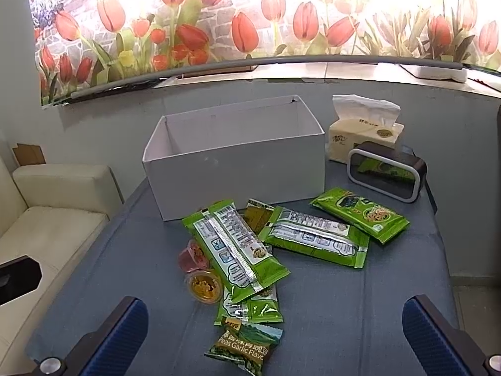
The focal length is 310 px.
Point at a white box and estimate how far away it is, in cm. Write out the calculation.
Position in the image: (262, 150)
Endpoints: (145, 170), (325, 142)
Span in the image = √((325 − 145)² + (170 − 142)²) = 182 px
Physical span ≈ 28.6 cm
Distance = focal length × physical span ÷ span in the image = 310 × 28.6 ÷ 182 = 48.7 cm
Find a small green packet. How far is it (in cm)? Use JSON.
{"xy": [368, 215], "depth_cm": 44.7}
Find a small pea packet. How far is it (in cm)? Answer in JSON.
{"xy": [246, 344], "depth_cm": 29.9}
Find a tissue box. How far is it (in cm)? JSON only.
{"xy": [348, 132], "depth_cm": 55.8}
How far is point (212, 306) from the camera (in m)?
0.371
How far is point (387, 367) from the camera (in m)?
0.285
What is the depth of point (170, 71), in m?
0.704
